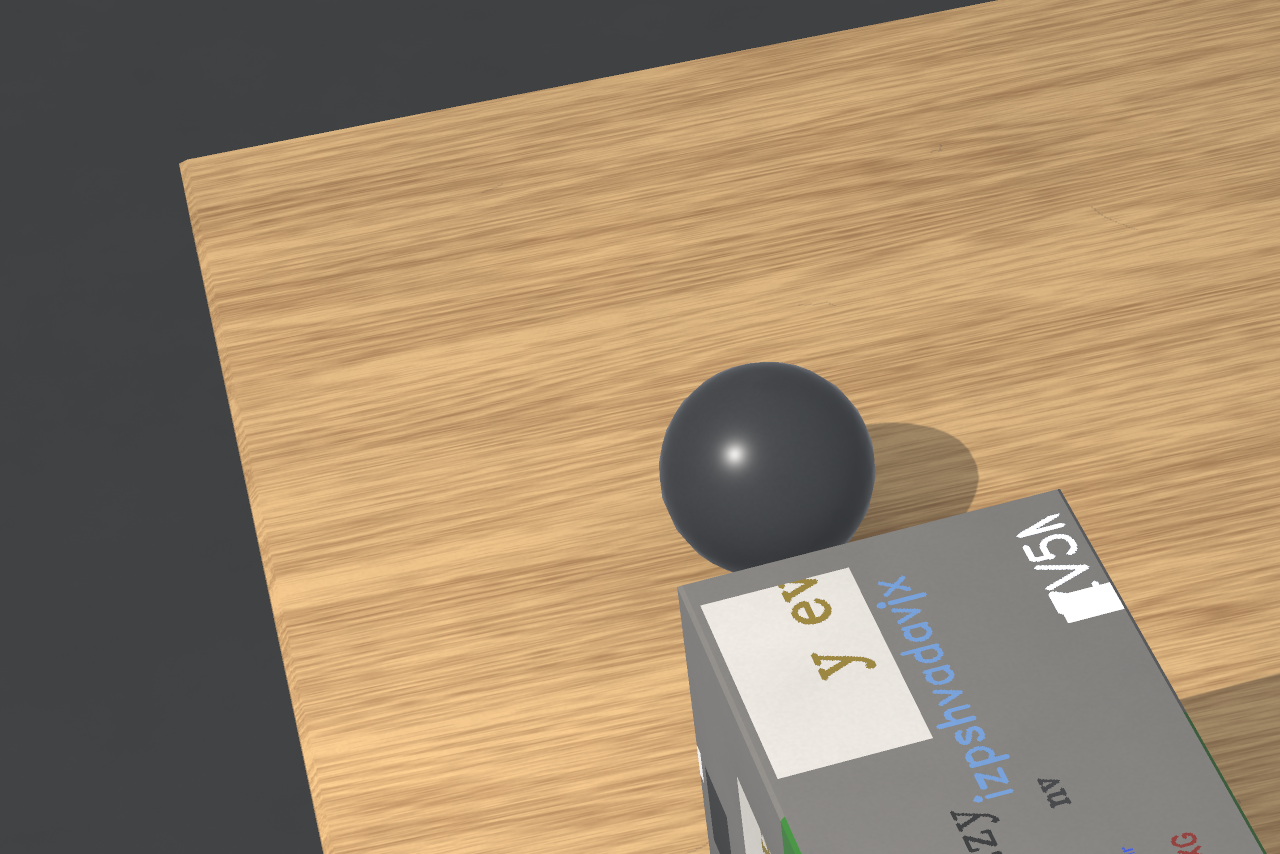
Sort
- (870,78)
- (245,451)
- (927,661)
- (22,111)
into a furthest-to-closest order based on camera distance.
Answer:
1. (22,111)
2. (870,78)
3. (245,451)
4. (927,661)

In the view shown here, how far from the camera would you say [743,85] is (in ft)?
3.341

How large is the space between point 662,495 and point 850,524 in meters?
0.038

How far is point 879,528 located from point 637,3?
1.570m

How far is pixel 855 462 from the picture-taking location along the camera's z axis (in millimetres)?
862

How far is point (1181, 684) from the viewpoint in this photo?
84.7cm

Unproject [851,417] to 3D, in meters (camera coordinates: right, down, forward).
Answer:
(0.041, -0.002, 0.866)

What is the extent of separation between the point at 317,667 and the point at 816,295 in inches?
5.88

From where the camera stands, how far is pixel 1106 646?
0.745m

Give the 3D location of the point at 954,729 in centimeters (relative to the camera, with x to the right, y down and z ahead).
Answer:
(5.2, 5.0, 73.3)

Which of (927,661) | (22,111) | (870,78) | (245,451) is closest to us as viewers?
(927,661)

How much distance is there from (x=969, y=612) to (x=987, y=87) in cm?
27.7

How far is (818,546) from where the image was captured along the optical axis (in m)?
0.863

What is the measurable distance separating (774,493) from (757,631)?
0.330 ft

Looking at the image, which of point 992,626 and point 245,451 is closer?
point 992,626

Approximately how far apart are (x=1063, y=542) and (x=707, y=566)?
13.5 centimetres

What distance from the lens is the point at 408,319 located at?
961 millimetres

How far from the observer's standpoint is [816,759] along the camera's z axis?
730mm

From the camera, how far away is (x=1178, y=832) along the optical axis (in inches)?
27.90

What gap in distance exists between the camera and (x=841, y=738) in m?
0.734

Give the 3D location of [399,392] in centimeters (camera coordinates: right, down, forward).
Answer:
(-5.1, -0.7, 94.2)

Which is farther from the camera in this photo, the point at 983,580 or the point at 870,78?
the point at 870,78

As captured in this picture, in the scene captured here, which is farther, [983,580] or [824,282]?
[824,282]
